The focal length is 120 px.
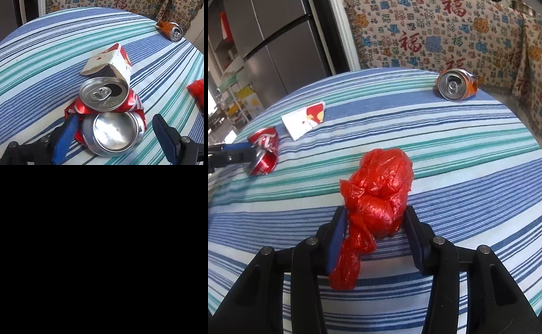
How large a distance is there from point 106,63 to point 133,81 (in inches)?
2.32

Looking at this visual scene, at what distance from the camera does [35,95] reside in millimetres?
147

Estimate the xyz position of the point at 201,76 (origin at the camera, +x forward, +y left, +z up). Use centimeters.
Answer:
(23.9, -25.9, 1.5)

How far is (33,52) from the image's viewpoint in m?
0.193

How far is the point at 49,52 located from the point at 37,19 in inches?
6.66

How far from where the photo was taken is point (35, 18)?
614 millimetres

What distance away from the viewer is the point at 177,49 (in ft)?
0.960

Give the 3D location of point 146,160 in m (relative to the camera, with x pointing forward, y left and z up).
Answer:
(0.116, -0.051, -0.095)

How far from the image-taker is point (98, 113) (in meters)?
0.112

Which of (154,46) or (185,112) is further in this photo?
(154,46)

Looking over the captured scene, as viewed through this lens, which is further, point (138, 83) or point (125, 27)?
point (125, 27)

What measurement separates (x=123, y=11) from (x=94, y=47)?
0.862 ft

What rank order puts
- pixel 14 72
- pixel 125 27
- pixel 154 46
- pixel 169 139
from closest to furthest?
pixel 169 139 → pixel 14 72 → pixel 154 46 → pixel 125 27

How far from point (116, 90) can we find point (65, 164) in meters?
0.099

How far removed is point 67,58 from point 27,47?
3.67 inches

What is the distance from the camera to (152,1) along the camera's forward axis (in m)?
0.794

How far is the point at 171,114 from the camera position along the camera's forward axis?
161 mm

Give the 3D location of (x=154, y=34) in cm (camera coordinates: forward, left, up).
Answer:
(31.3, -15.1, 14.2)

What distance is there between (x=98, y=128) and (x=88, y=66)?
100mm

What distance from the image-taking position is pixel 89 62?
7.45 inches

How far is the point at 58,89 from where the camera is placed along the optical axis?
0.519ft

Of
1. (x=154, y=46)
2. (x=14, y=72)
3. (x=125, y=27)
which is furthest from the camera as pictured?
(x=125, y=27)
